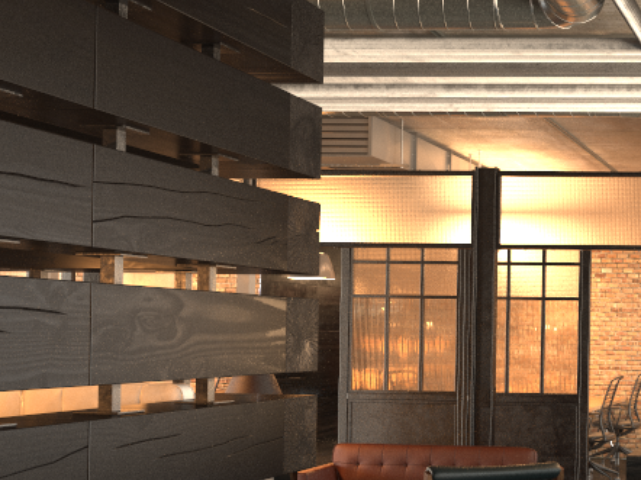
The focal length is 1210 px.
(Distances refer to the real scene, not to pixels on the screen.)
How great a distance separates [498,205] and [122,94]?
595cm

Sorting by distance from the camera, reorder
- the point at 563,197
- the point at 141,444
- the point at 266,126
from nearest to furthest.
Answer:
1. the point at 141,444
2. the point at 266,126
3. the point at 563,197

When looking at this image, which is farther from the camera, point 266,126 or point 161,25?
point 266,126

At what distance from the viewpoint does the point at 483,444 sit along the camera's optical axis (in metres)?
9.52

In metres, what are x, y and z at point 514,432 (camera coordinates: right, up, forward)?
(1.59, -1.65, 10.50)

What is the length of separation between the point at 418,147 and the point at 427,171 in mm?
533

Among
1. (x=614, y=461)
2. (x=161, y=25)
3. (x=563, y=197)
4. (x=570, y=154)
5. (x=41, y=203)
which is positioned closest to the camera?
(x=41, y=203)

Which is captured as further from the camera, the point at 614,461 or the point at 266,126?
the point at 614,461

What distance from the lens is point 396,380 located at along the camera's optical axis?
35.9 ft

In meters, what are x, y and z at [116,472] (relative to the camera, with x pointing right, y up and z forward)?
(-0.56, -0.68, 3.87)

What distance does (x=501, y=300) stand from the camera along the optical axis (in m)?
10.6

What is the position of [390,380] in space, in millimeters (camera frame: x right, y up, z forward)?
(591, -1223, 10978)

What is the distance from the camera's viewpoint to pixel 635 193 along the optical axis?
30.2 feet

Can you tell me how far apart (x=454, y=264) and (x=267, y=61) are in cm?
614

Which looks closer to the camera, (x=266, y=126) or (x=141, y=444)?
(x=141, y=444)

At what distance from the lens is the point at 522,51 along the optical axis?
5546mm

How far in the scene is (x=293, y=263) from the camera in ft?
16.3

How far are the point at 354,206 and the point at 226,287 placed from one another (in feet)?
19.5

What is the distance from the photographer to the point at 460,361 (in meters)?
10.7

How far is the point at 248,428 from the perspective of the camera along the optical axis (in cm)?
461

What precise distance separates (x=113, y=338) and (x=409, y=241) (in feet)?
20.2

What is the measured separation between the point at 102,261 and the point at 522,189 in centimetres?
585

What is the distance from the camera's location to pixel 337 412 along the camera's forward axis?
17.6 meters
